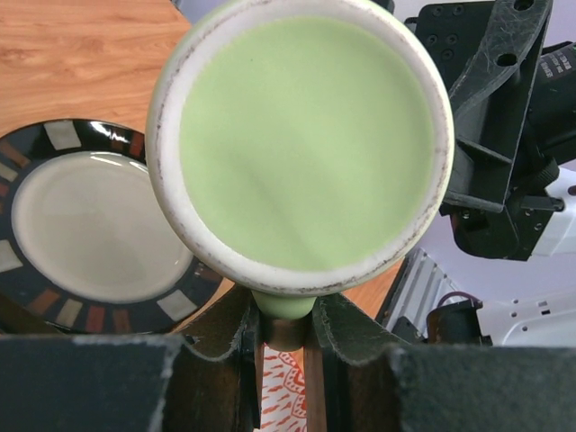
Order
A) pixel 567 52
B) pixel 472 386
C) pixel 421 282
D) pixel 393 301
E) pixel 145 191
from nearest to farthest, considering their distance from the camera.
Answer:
1. pixel 472 386
2. pixel 567 52
3. pixel 145 191
4. pixel 393 301
5. pixel 421 282

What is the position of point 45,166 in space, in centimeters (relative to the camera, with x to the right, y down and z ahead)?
(-21.7, -4.5, 34.6)

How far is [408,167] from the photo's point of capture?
2.81 inches

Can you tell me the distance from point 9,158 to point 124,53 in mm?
320

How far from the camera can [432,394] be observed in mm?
32

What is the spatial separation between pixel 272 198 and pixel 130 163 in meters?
0.38

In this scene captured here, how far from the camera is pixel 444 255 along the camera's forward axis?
76.7cm

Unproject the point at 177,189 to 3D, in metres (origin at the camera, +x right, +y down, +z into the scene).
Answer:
(-0.020, -0.005, 0.072)

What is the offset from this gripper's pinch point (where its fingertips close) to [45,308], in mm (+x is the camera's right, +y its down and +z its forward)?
(-173, 47, 128)

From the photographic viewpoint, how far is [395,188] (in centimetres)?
7.2

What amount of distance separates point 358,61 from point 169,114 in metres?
0.04

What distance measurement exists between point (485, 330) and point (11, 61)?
24.35 inches

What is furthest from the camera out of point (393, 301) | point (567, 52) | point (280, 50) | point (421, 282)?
point (421, 282)

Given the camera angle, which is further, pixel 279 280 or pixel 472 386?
pixel 279 280

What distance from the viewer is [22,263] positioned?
291 mm

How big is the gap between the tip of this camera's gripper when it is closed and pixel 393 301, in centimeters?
52.4

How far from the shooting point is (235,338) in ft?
0.24

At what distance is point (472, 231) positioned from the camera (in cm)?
28.8

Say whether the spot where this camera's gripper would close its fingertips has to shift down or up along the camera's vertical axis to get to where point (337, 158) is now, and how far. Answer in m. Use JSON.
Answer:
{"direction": "up", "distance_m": 0.029}

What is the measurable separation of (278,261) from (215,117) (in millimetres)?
29

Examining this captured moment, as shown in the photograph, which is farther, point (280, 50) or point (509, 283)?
point (509, 283)

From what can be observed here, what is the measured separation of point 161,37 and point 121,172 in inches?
14.64

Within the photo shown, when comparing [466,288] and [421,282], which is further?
[466,288]

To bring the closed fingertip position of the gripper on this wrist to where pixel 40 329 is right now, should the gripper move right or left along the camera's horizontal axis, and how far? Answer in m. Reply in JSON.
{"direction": "left", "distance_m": 0.171}

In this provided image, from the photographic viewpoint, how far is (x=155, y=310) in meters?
0.33

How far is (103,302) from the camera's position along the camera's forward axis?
310mm

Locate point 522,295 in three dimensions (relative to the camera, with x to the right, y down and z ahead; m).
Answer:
(0.440, 0.149, 0.720)
